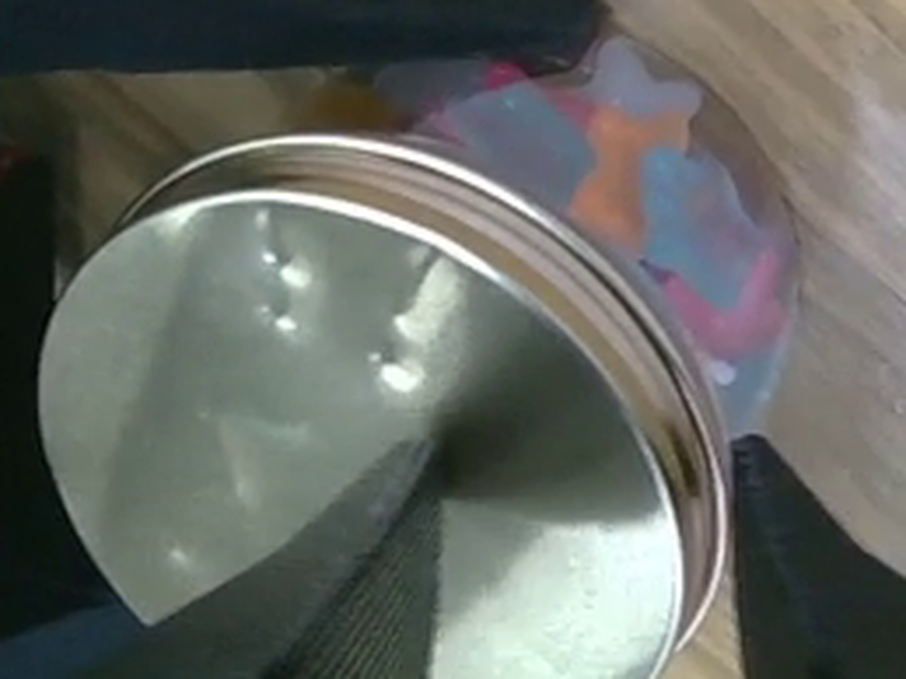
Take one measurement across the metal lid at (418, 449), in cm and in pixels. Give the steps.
True size ≈ 7.9 cm
Opposite edges: (76, 276), (707, 595)
Size in the image = sqrt((707 - 76)^2 + (595 - 276)^2) = 707 px
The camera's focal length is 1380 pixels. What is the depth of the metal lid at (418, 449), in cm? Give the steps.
Depth = focal length * true size / size in the image = 1380 * 7.9 / 707 = 15.4 cm
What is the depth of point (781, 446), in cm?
22.0
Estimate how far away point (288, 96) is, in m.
0.214
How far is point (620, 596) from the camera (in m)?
0.152
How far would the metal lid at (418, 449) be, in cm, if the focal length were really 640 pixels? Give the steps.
Depth = focal length * true size / size in the image = 640 * 7.9 / 707 = 7.2 cm
